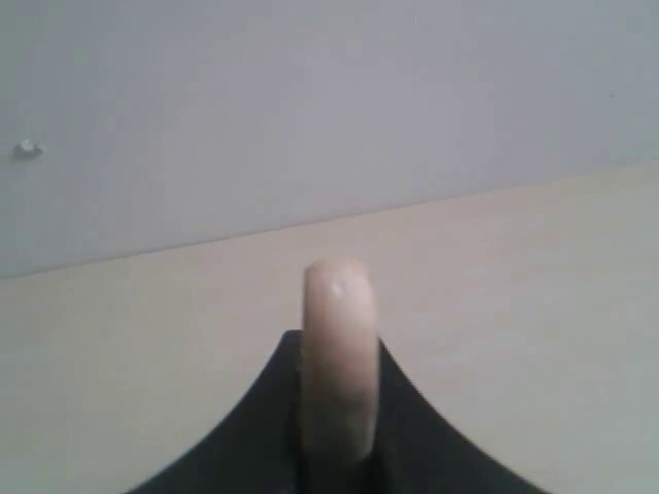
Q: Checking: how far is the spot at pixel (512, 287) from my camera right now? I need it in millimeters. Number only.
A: 405
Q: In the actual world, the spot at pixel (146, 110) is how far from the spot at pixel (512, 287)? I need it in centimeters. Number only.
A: 34.1
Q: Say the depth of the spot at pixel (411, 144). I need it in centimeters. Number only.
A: 50.0
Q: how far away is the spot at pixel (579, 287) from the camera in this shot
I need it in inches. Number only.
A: 15.5
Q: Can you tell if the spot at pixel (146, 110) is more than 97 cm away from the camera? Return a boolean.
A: False
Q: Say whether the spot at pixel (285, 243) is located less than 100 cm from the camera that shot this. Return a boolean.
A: True
